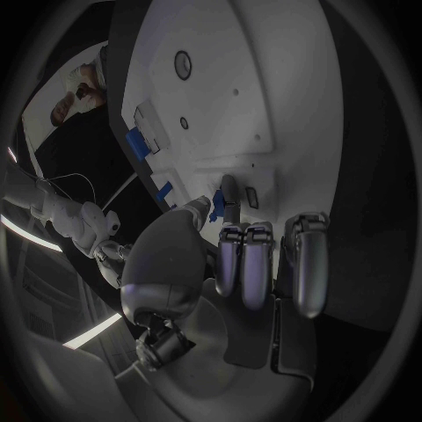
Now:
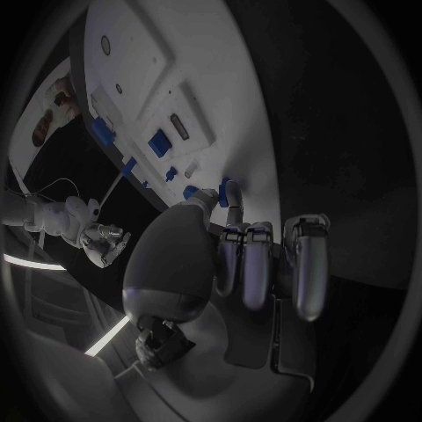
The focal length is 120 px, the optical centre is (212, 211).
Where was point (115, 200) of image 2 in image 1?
[125, 200]
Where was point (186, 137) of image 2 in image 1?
[254, 208]
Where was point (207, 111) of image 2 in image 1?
[283, 199]
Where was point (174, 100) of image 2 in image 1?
[259, 180]
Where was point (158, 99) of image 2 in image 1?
[233, 160]
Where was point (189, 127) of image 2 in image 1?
[263, 204]
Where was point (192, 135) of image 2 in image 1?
[262, 210]
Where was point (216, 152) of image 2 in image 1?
[274, 224]
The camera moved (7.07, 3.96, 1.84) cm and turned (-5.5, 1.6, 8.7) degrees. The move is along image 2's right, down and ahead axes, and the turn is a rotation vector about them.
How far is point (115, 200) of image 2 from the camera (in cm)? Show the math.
Same point in image 1: (125, 200)
Lens distortion: too large to triangulate
Depth by eye ~ 111.8 cm
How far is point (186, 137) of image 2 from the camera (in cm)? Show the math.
Same point in image 1: (254, 208)
Lens distortion: too large to triangulate
Depth by eye ~ 11.6 cm
